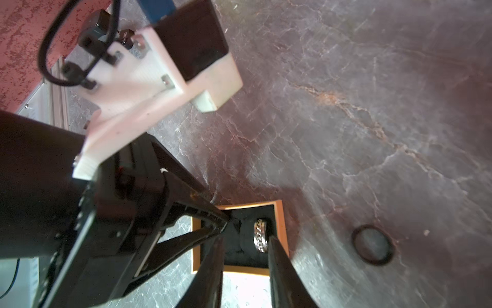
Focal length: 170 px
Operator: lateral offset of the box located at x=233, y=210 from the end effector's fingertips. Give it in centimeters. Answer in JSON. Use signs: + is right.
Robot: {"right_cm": -0.9}
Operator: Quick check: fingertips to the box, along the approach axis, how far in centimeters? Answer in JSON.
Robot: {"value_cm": 5.1}
